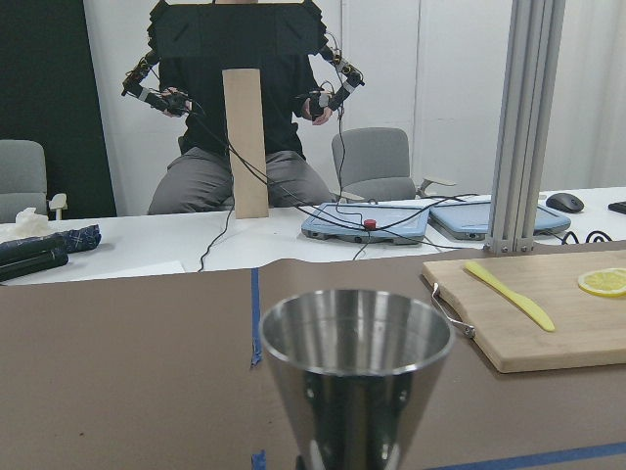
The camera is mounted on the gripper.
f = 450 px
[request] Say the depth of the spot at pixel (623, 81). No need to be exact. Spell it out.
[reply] Two hundred thirty centimetres.
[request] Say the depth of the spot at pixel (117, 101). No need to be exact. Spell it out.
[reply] Two hundred thirty centimetres.
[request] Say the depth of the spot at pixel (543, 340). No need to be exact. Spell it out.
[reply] Forty-five centimetres.
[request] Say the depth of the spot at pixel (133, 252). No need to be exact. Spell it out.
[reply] One hundred five centimetres.
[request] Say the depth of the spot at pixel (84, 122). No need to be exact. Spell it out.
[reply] Two hundred twenty-one centimetres.
